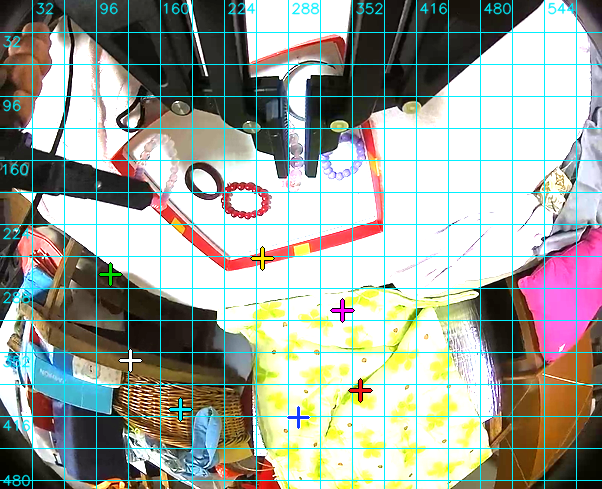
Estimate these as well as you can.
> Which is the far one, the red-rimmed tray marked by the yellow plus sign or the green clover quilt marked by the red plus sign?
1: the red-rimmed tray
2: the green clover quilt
2: the green clover quilt
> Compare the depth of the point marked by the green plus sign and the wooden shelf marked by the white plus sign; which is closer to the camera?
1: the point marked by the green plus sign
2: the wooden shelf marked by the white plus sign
2: the wooden shelf marked by the white plus sign
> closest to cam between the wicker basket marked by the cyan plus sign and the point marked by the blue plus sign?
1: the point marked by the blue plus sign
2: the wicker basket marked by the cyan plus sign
2: the wicker basket marked by the cyan plus sign
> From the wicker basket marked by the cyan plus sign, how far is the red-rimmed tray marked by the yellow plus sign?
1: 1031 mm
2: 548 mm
2: 548 mm
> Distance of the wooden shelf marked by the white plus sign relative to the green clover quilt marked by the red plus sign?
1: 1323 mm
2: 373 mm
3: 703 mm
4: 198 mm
3: 703 mm
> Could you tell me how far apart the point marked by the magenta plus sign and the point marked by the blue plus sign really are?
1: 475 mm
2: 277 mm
1: 475 mm
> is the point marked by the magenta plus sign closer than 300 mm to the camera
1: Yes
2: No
2: No
